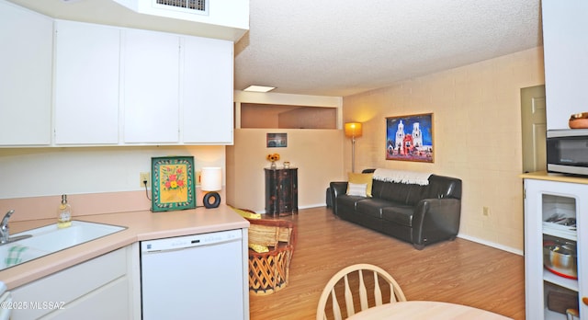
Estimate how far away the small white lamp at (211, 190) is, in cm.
231.6
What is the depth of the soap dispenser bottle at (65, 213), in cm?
193.6
